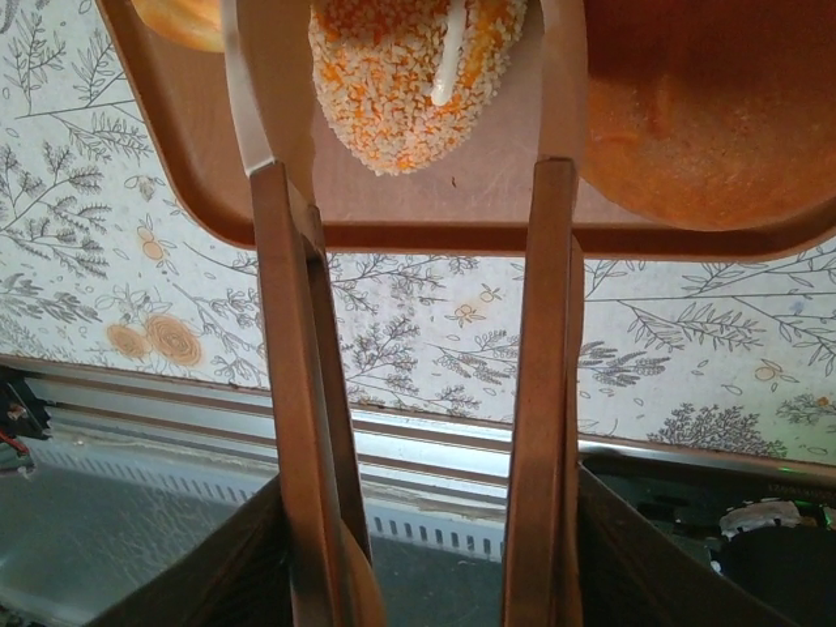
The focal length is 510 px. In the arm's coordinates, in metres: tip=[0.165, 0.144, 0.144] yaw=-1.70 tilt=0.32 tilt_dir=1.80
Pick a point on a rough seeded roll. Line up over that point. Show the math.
Rough seeded roll: at (408, 71)
Where the gripper would land: (430, 488)
Offset right in the picture ≈ -0.026 m
Offset up in the picture ≈ 0.062 m
Picture right, in the arm's axes = (cos(yaw), sin(yaw)) = (cos(-1.70), sin(-1.70)) = (-0.129, -0.992)
Picture up, in the arm's axes = (-sin(yaw), cos(yaw)) = (0.992, -0.129)
Move = offset right · picture right + offset up · picture up = -0.026 · (-0.129, -0.992) + 0.062 · (0.992, -0.129) = (0.065, 0.018) m
New position = tip + move = (0.165, 0.144) + (0.065, 0.018) = (0.230, 0.162) m
Length of the move = √(0.065² + 0.018²) = 0.067 m
Lined up to begin with (within 0.02 m)? 0.067 ≥ 0.02, so no
